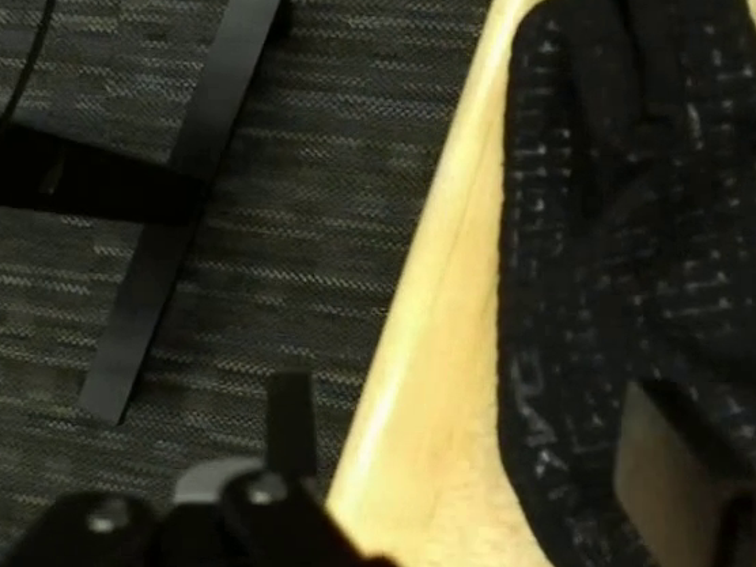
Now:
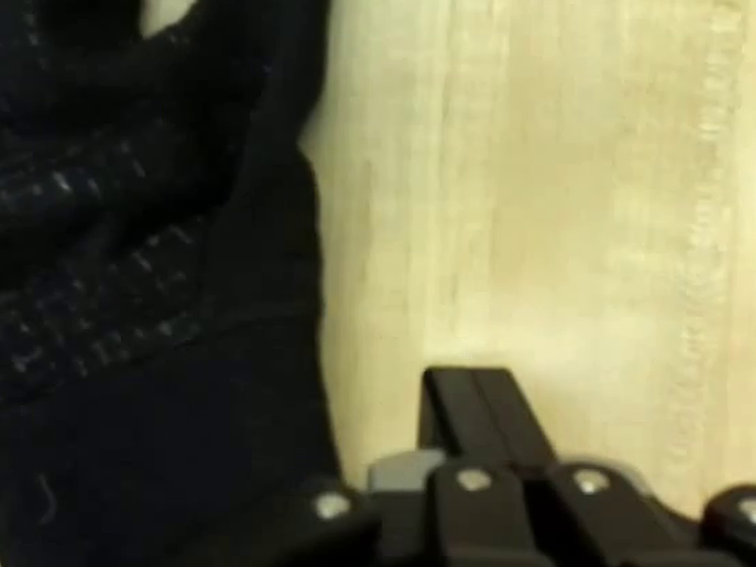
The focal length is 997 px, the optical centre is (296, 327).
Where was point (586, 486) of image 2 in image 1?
on the gripper
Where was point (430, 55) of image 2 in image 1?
out of view
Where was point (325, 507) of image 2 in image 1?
on the gripper
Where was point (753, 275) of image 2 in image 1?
out of view
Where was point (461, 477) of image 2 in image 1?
on the gripper
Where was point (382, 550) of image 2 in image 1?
on the gripper
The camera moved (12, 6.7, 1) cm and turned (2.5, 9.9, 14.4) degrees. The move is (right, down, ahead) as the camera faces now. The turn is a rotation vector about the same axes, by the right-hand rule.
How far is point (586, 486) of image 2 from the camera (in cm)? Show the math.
In image 1: it moves with the camera, so can't triangulate
Depth by eye ~ 12.5 cm
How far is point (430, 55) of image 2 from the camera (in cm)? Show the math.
In image 1: out of view, so can't triangulate
Depth by eye ~ 22.2 cm
